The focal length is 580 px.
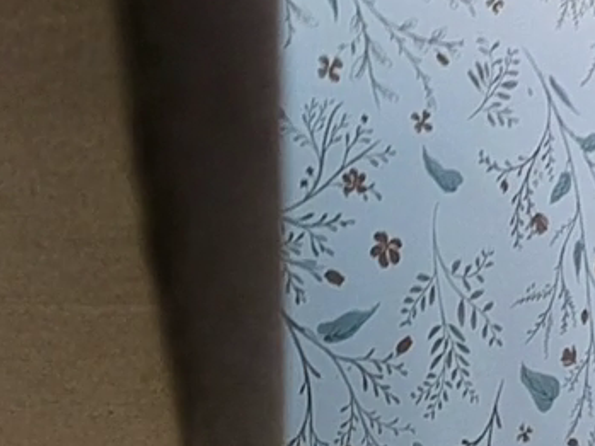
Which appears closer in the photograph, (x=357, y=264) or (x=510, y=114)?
(x=357, y=264)

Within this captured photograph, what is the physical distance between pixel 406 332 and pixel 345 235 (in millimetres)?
57

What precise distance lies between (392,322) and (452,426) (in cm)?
6.6

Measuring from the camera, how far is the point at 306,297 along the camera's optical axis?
0.271 m

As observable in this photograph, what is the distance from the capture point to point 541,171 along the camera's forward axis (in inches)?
12.09

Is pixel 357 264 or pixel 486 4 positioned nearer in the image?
pixel 357 264

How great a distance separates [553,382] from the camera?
298 mm

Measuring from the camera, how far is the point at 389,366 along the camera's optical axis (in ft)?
0.910

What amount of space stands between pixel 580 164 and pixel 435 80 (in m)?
0.104

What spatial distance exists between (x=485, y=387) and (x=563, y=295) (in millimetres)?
69

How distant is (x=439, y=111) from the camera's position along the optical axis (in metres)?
0.295

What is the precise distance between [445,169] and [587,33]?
0.479ft

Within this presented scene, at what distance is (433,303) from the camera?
0.285 m

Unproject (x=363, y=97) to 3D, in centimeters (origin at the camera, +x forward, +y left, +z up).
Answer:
(28.6, -3.4, 6.2)

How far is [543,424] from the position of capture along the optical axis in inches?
11.62

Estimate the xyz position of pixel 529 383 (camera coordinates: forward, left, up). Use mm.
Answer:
(295, -127, -89)

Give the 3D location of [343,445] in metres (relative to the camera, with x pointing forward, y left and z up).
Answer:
(0.269, -0.024, -0.108)

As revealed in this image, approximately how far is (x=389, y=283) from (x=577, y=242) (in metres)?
0.120

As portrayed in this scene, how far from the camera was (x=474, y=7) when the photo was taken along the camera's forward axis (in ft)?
1.008

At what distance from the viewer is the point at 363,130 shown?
0.933 ft

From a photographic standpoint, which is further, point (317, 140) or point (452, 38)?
point (452, 38)
